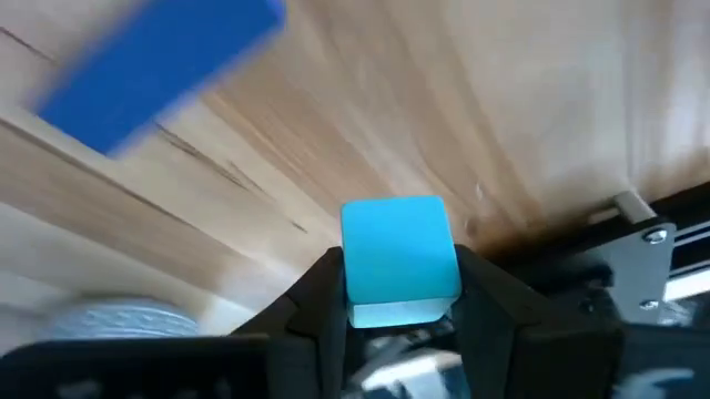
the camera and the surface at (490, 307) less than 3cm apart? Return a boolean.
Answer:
False
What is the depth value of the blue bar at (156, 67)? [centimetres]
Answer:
About 10.6cm from the camera.
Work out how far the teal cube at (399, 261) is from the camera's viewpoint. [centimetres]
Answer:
I'd say 9.2cm.
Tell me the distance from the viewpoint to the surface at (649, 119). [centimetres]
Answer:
About 15.9cm from the camera.
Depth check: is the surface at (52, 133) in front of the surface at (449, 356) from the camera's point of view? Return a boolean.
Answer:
True
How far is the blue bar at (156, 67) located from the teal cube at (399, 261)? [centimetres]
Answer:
They're about 9.1cm apart.
